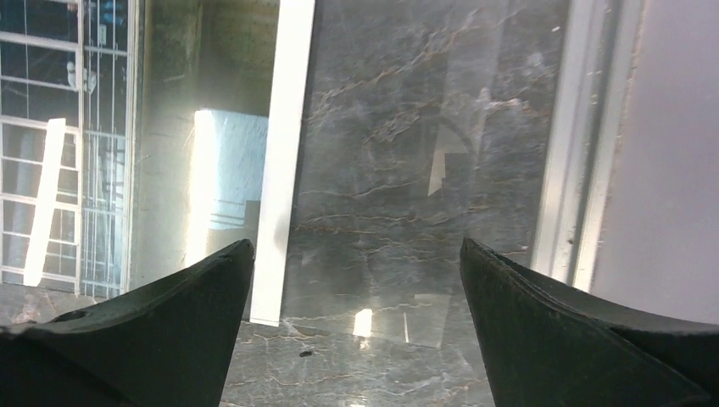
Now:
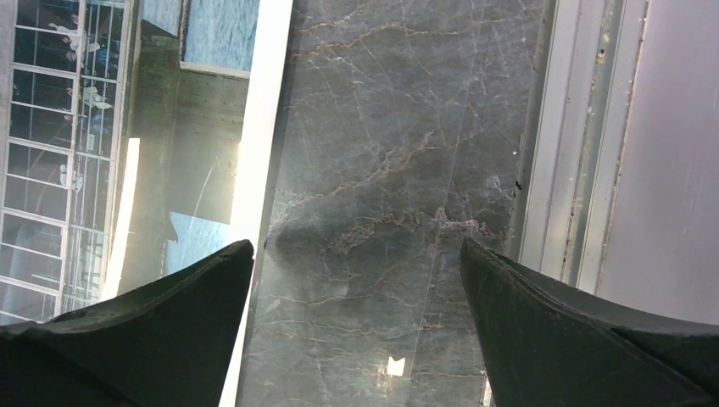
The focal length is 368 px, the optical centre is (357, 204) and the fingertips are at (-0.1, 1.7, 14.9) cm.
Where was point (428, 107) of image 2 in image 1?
out of view
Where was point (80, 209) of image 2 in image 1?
[95, 114]
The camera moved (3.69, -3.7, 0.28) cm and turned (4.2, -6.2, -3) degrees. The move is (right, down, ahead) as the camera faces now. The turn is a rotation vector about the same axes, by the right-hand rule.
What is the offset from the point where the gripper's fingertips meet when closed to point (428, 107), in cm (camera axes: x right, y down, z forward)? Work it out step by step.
Same point in image 1: out of view, so can't triangulate
Depth ~ 15.1 cm
Right of the camera = (x - centre x) * depth / focal length = (428 - 357) * 15.1 / 368 = 2.9 cm
Down from the camera = (y - centre y) * depth / focal length = (107 - 204) * 15.1 / 368 = -4.0 cm
Offset = (right, down, depth) - fingertips = (2.9, -4.0, 15.1) - (-0.1, 1.7, 14.9) = (3.0, -5.7, 0.2) cm
Between the fingers? no
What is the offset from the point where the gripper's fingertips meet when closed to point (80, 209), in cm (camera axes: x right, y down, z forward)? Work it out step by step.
Same point in image 1: (95, 114)
Lens distortion: small
Corrected for the turn = (95, 114) rotated by (-4.2, 6.2, 3) degrees = (158, 136)
Disparity in x = 158 - 80 = 78 px
Pixels from centre = 158 - 357 = -199 px
Depth = (focal length * move right - pixels from centre * move ahead) / disparity = (368 * 3.69 - (-199) * 0.28) / 78 = (1357.92 - (-55.72)) / 78 = 1413.64 / 78 = 18.1 cm
Right of the camera ~ -13.8 cm
Down from the camera ~ 0.2 cm
Offset = (right, down, depth) - fingertips = (-13.8, 0.2, 18.1) - (-0.1, 1.7, 14.9) = (-13.7, -1.5, 3.2) cm
Between the fingers? no
